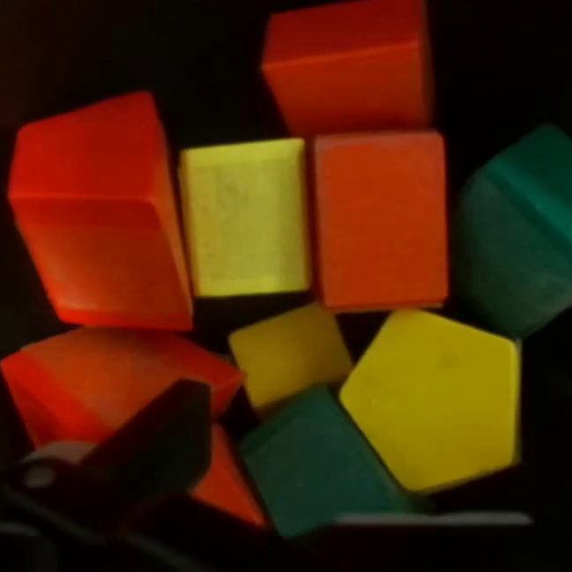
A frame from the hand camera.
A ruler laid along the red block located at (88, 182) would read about 46 mm.
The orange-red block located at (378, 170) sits 130 mm from the camera.
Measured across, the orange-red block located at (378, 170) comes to 26 mm.
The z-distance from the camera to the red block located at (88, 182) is 129 mm.
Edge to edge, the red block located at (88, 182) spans 32 mm.
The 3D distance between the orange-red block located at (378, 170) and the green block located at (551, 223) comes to 37 mm.
